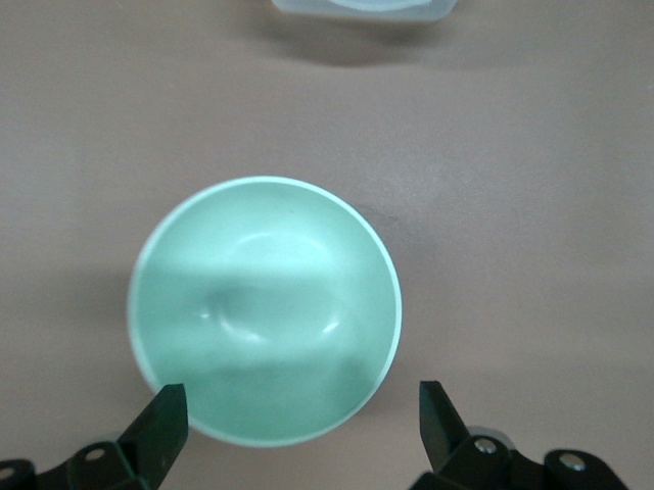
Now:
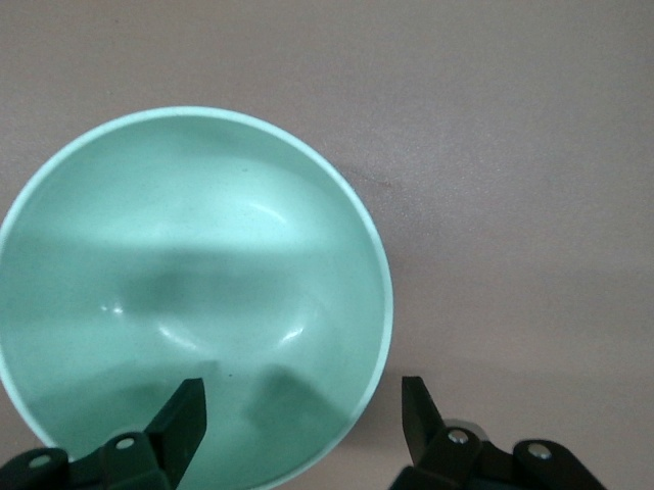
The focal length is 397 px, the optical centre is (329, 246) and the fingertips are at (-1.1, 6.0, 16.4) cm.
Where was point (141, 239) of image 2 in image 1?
[217, 263]
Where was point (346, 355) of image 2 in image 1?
[367, 345]
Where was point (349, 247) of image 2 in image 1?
[369, 266]
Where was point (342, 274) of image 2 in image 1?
[364, 285]
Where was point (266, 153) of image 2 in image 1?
[308, 202]
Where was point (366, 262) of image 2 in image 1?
[381, 277]
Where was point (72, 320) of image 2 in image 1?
[173, 323]
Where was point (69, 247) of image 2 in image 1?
[176, 272]
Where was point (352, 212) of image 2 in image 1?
[371, 243]
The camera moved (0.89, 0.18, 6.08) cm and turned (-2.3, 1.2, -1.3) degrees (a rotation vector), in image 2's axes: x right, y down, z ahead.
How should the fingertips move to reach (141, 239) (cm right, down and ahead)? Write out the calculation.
Match in image 1: (217, 263)
Lens distortion: small
Corrected for the turn = (217, 263) rotated by (2.3, -1.2, 1.3) degrees = (208, 244)
Disparity in x = 208 - 141 = 67 px
Pixels from centre = 208 - 329 = -121 px
Depth = (focal length * move right - pixels from centre * move ahead) / disparity = (397 * 0.89 - (-121) * 6.08) / 67 = (353.33 - (-735.68)) / 67 = 1089.01 / 67 = 16.3 cm
Right of the camera = (x - centre x) * depth / focal length = (141 - 329) * 16.3 / 397 = -7.7 cm
Down from the camera = (y - centre y) * depth / focal length = (239 - 246) * 16.3 / 397 = -0.3 cm
Offset = (right, down, depth) - fingertips = (-7.7, -0.3, 16.3) - (-1.1, 6.0, 16.4) = (-6.6, -6.3, -0.1) cm
Between the fingers? no
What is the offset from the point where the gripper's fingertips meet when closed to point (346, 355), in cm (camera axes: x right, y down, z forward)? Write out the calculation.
Match in image 1: (367, 345)
Lens distortion: small
Corrected for the turn = (367, 345) rotated by (2.3, -1.2, 1.3) degrees = (356, 329)
Disparity in y = 329 - 355 = -26 px
Pixels from centre = 329 - 246 = 83 px
Depth = (focal length * move down - pixels from centre * move ahead) / disparity = (397 * 0.18 - 83 * 6.08) / (-26) = (71.46 - 504.64) / (-26) = -433.18 / (-26) = 16.7 cm
Right of the camera = (x - centre x) * depth / focal length = (346 - 329) * 16.7 / 397 = 0.7 cm
Down from the camera = (y - centre y) * depth / focal length = (355 - 246) * 16.7 / 397 = 4.6 cm
Offset = (right, down, depth) - fingertips = (0.7, 4.6, 16.7) - (-1.1, 6.0, 16.4) = (1.8, -1.4, 0.3) cm
Between the fingers? maybe
